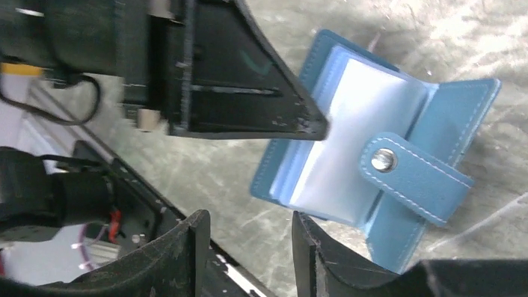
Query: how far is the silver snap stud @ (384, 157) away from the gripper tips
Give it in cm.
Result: ~7 cm
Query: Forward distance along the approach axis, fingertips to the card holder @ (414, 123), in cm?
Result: ~6 cm
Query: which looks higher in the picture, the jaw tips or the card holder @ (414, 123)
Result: The card holder @ (414, 123)
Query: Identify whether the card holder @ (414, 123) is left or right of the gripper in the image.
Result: Right
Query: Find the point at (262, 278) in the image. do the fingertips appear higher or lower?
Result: Higher
